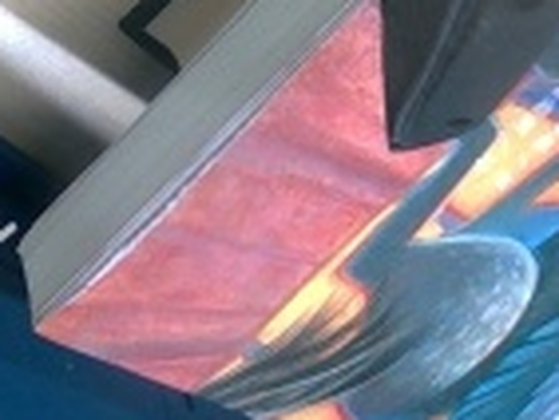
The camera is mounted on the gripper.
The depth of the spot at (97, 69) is 7.5 inches.
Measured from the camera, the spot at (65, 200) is 5.6 inches away.
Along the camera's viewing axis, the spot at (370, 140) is 5.2 inches out.
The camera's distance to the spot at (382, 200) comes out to 5.6 inches.
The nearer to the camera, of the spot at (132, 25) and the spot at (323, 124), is the spot at (323, 124).
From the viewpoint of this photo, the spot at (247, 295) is 5.7 inches away.
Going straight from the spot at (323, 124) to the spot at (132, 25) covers 3.0 inches.
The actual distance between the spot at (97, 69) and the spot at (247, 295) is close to 2.9 inches.
